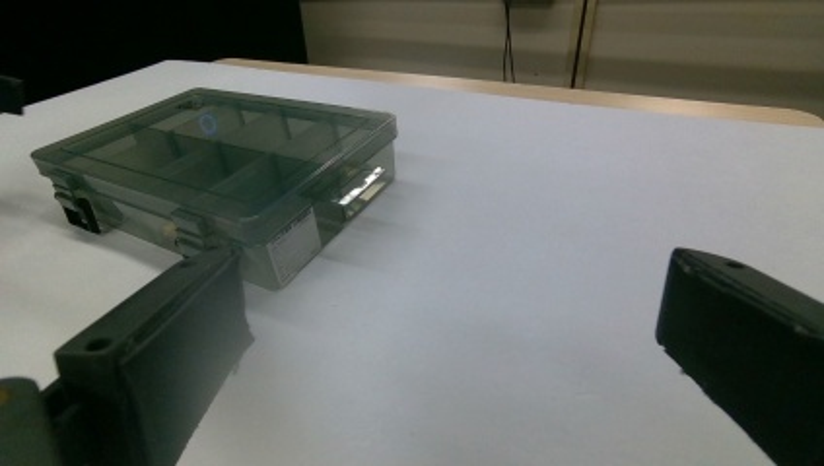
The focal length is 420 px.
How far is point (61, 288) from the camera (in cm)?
22.8
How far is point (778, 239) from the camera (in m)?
0.218
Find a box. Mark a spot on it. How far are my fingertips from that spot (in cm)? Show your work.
Where the fingertips would meet: pixel (444, 257), depth ≈ 11.2 cm
Box: pixel (249, 171), depth ≈ 23.1 cm
Ahead = object depth - fingertip depth = 23.1 - 11.2 = 11.9 cm
Right of the fingertips ≈ -9.7 cm
Down from the fingertips ≈ -4.0 cm
Distance = √(ahead² + right² + down²) = √(11.9² + (-9.7)² + (-4.0)²) = 15.9 cm
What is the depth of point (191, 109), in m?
0.325
